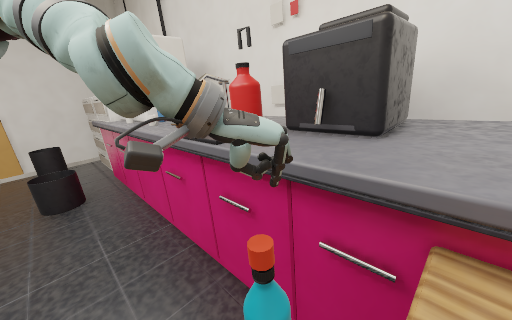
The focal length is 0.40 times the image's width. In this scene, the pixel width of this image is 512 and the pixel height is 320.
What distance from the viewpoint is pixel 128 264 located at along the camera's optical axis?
1.63m

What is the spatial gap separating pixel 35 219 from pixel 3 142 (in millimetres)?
2489

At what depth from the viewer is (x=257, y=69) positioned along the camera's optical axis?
230.1 cm

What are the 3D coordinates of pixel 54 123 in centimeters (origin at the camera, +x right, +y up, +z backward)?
(-390.6, 70.8, -422.7)

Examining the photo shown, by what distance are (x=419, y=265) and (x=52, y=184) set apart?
3261 mm

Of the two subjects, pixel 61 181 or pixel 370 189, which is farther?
pixel 61 181

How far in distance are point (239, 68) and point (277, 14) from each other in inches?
44.26

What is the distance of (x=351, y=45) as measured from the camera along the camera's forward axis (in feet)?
2.83

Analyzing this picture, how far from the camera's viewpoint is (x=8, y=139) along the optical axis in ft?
12.46

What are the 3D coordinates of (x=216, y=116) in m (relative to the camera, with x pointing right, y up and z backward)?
(-0.040, 0.044, -0.219)

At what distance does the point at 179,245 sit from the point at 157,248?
0.18m

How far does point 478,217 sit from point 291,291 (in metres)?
0.84

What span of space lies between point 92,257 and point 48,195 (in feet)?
4.15

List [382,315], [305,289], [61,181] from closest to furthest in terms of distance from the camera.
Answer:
[382,315] < [305,289] < [61,181]

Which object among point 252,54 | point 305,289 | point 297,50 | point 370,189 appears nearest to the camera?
point 370,189

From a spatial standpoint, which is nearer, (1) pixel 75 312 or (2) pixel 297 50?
(2) pixel 297 50

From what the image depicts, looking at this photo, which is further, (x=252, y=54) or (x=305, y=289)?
(x=252, y=54)

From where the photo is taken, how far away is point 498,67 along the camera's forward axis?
3.742 feet

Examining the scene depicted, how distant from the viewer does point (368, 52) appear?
827 mm

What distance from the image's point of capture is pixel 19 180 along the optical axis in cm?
389.3

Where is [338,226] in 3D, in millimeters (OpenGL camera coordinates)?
(283, -228, -747)

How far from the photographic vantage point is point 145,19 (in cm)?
367.9

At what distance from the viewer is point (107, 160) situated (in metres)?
3.84
